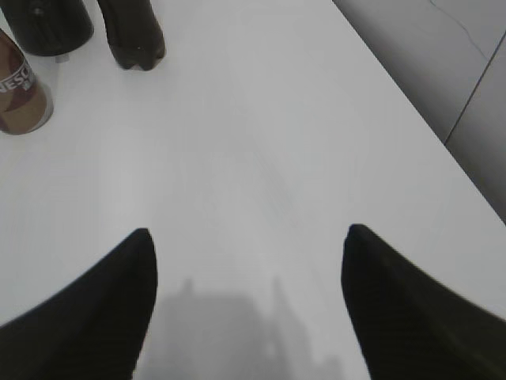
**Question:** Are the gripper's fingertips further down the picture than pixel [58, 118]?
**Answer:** yes

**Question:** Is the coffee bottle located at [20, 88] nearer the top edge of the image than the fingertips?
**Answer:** yes

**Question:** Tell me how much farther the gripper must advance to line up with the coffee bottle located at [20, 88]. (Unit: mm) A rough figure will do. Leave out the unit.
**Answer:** 232

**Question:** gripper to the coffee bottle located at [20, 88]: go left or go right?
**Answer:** left

